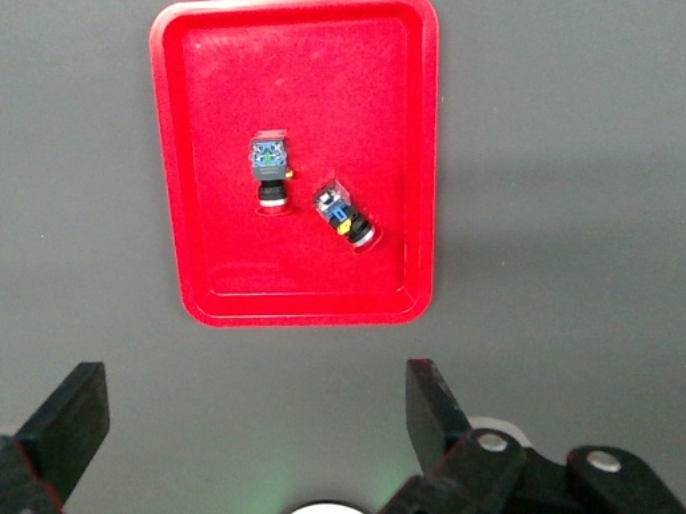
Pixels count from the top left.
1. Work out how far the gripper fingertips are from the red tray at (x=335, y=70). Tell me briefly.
39.2 cm.
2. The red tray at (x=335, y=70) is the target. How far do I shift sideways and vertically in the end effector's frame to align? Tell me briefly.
Go 5.3 cm to the right and 15.8 cm up.
